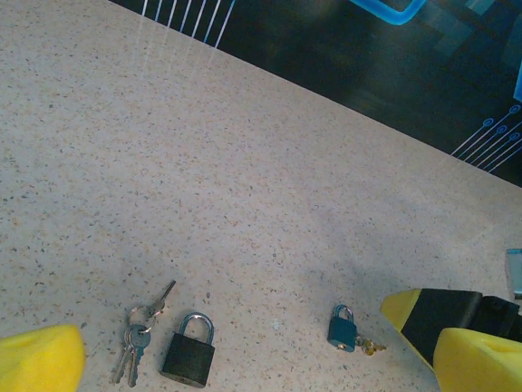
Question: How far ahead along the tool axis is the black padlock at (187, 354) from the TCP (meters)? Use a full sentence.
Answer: Only counting the approach direction, the black padlock at (187, 354) is forward of the fingertip plane by 0.106 m.

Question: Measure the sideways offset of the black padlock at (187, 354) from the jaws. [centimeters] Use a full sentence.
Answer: Compared with the fingertips, the black padlock at (187, 354) sits off to the side by 4.8 cm left.

